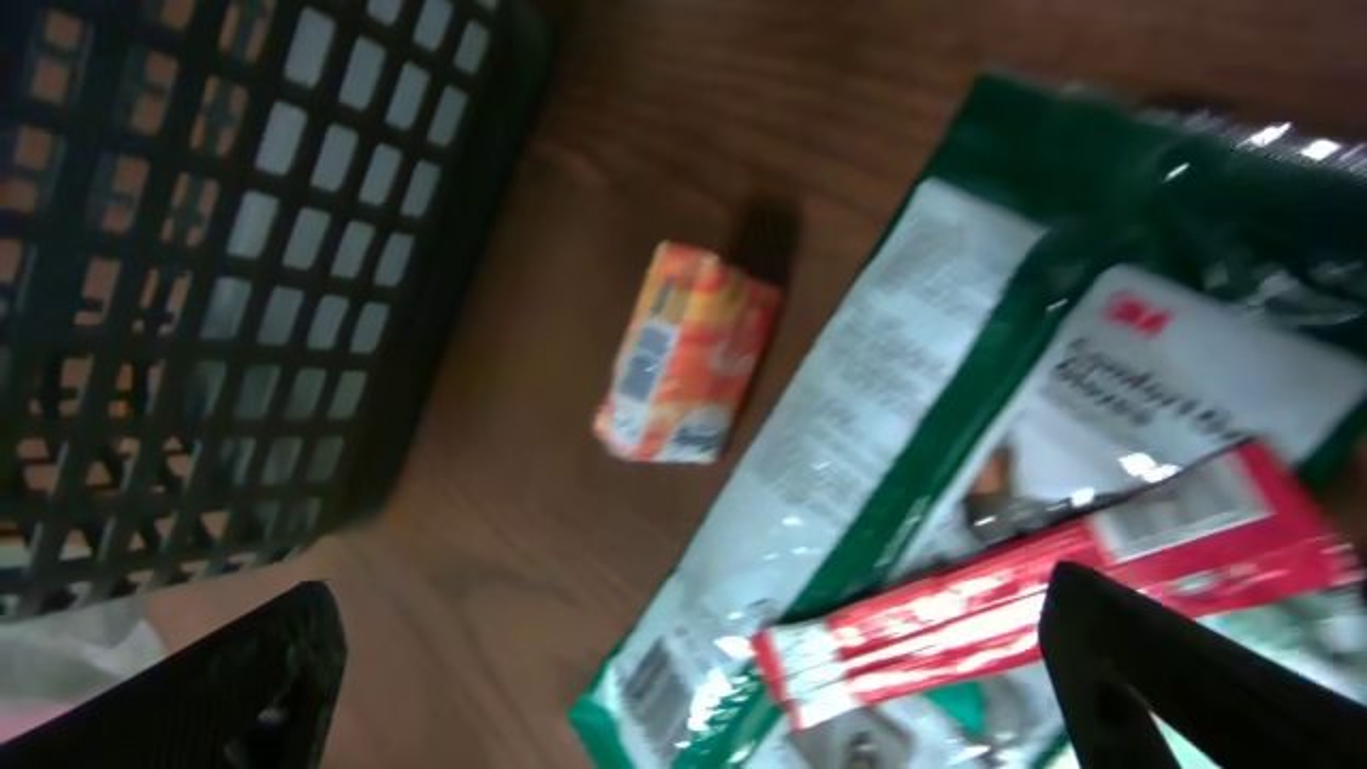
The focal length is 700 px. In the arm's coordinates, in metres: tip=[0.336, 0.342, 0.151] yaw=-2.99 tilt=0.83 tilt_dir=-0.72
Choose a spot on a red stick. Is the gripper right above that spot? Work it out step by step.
Red stick: at (979, 607)
Where the gripper would land: (937, 569)
Offset right in the picture: about 0.011 m
Offset up in the picture: about -0.010 m
Picture right, in the arm's axes = (cos(yaw), sin(yaw)) = (cos(-2.99), sin(-2.99)) = (-0.989, -0.151)
Picture up, in the arm's axes = (-sin(yaw), cos(yaw)) = (0.151, -0.989)
Move = offset right * picture right + offset up * picture up = 0.011 * (-0.989, -0.151) + (-0.010) * (0.151, -0.989) = (-0.012, 0.008) m
Target = tip + move = (0.336, 0.342) + (-0.012, 0.008) = (0.324, 0.350) m
Length of the move = sqrt((-0.012)^2 + 0.008^2) = 0.014 m
Lined up (within 0.02 m)? 0.014 < 0.02, so yes
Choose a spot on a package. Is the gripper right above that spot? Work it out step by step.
Package: at (919, 364)
Where the gripper would land: (937, 569)
Offset right in the picture: about -0.006 m
Offset up in the picture: about 0.062 m
Picture right, in the arm's axes = (cos(yaw), sin(yaw)) = (cos(-2.99), sin(-2.99)) = (-0.989, -0.151)
Picture up, in the arm's axes = (-sin(yaw), cos(yaw)) = (0.151, -0.989)
Move = offset right * picture right + offset up * picture up = -0.006 * (-0.989, -0.151) + 0.062 * (0.151, -0.989) = (0.015, -0.060) m
Target = tip + move = (0.336, 0.342) + (0.015, -0.060) = (0.351, 0.282) m
Length of the move = sqrt(0.015^2 + (-0.060)^2) = 0.062 m
Lined up (within 0.02 m)? 0.062 >= 0.02, so no
